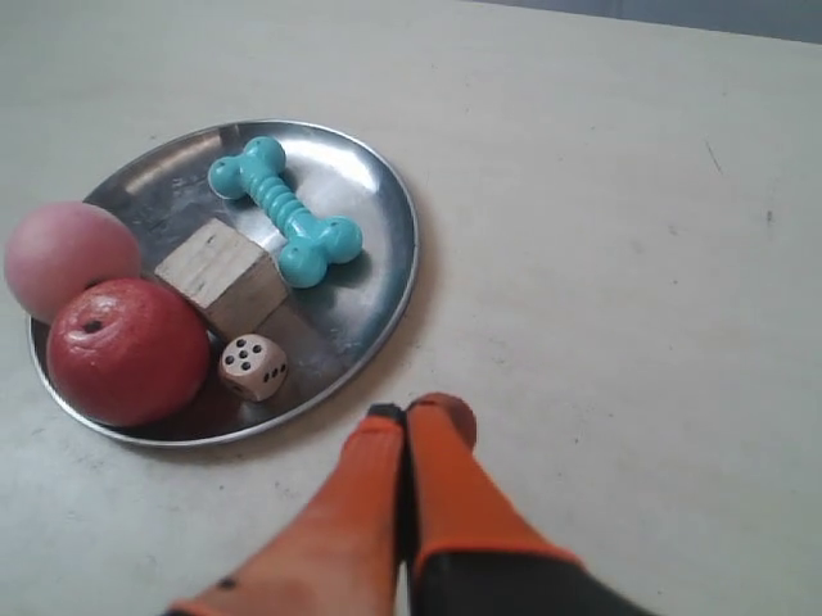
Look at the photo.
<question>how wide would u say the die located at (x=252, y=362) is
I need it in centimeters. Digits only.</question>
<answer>3.6</answer>
